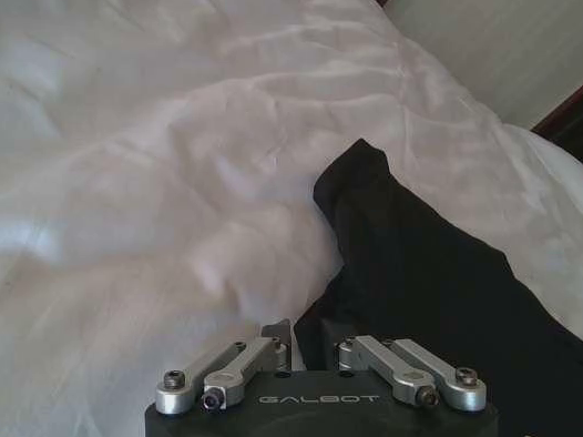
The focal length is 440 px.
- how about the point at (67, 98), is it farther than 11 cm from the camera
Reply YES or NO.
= YES
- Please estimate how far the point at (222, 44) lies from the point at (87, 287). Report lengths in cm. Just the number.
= 31.9
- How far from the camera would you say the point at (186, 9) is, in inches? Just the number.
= 16.0
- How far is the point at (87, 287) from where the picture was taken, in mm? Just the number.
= 163
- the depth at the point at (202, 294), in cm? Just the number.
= 19.2
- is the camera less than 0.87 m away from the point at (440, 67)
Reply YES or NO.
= NO
